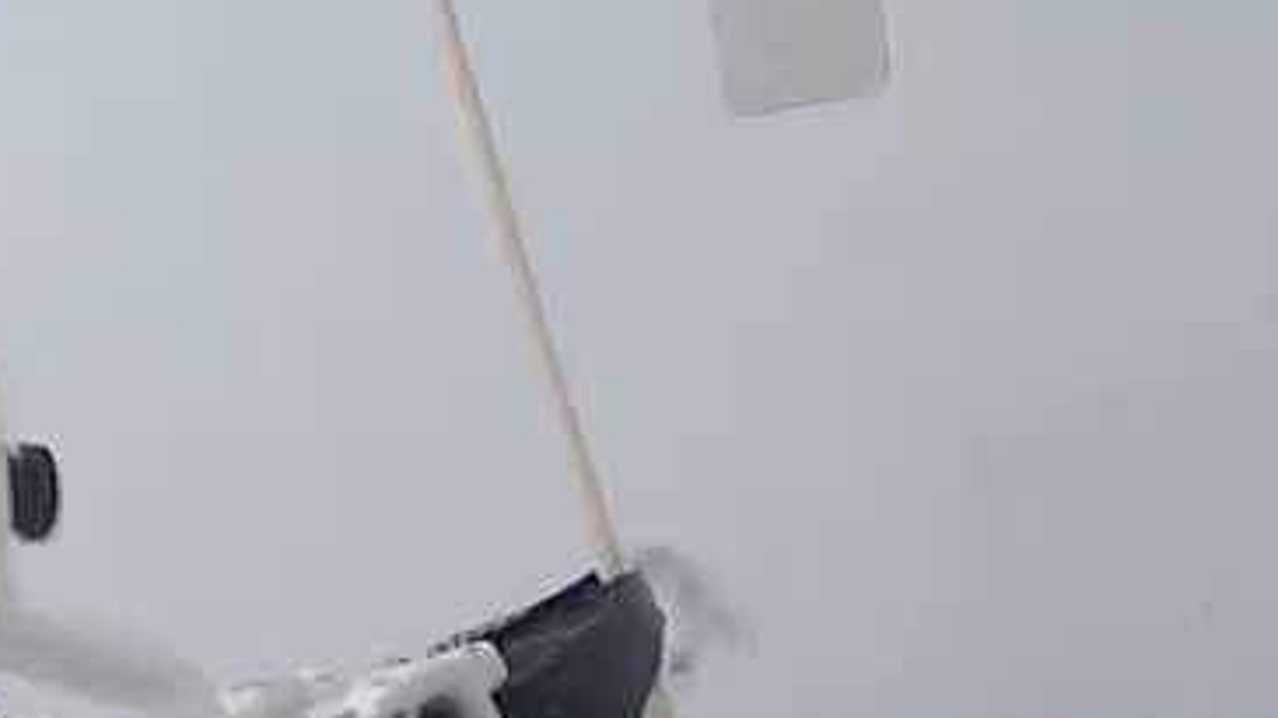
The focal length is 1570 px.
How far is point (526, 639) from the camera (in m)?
0.285
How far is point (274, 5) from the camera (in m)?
0.533
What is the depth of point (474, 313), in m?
0.558
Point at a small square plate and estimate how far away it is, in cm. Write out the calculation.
Position in the image: (800, 19)
Edges: (711, 32), (884, 3)
Size in the image = √((884 − 711)² + (32 − 3)²) = 175 px
Real size ≈ 5.6 cm
Distance = focal length × real size / size in the image = 1570 × 5.6 / 175 = 50.2 cm
